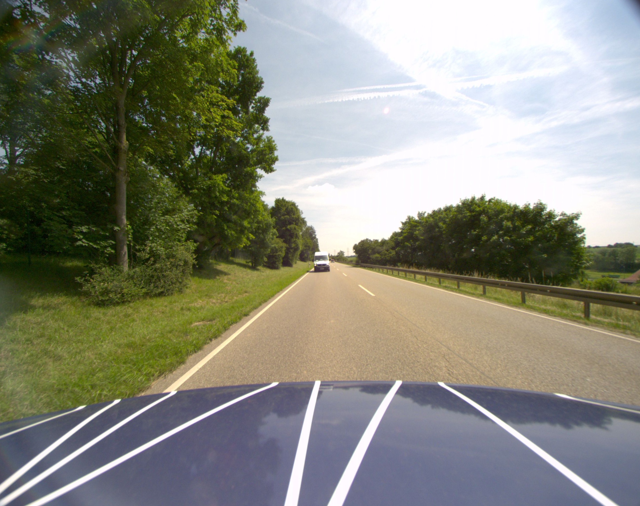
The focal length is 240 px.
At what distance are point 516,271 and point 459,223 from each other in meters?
8.49

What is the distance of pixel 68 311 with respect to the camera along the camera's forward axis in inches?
278

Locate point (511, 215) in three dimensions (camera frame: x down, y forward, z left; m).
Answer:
(-3.58, 23.19, -18.20)

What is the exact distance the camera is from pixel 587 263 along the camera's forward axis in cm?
2041

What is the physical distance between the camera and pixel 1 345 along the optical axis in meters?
4.95

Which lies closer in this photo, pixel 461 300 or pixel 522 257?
pixel 461 300

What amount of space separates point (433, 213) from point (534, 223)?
17.3 meters

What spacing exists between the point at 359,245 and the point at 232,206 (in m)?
32.3

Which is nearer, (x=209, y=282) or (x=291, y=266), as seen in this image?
(x=209, y=282)

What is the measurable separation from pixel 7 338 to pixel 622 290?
52875 mm

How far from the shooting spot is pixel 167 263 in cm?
1019

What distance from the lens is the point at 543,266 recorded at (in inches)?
771

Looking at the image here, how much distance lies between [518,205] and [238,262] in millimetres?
32490

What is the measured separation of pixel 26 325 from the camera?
5796mm

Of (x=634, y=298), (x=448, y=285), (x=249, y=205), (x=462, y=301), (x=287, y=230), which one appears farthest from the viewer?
(x=287, y=230)

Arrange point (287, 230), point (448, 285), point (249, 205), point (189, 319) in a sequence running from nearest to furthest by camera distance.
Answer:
1. point (189, 319)
2. point (448, 285)
3. point (249, 205)
4. point (287, 230)

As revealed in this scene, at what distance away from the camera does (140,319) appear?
744 cm

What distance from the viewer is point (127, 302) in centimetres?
816

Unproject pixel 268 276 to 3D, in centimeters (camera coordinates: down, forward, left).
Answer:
(235, 2296, 500)

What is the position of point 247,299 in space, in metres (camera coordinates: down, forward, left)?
(2.07, 10.56, 3.25)

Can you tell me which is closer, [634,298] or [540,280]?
[540,280]

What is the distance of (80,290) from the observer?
8.76 m

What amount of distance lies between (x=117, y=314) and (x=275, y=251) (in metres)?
29.3
